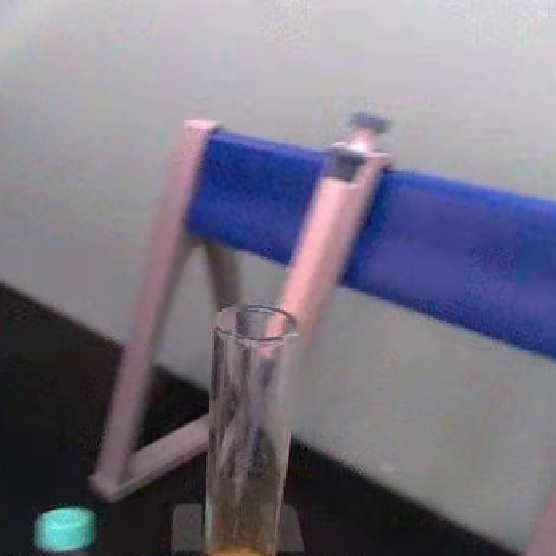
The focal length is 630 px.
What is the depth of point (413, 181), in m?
0.324
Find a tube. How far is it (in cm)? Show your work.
Location: (253, 504)
Opposite edges: (207, 476), (282, 480)
Apparent size = sqrt((282 - 207)^2 + (480 - 476)^2) = 75 px
Physical size: about 1.5 cm
Distance from the camera = focal length * physical size / apparent size = 630 * 1.5 / 75 = 12.6 cm
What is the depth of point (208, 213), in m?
0.407
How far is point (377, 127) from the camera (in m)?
0.315
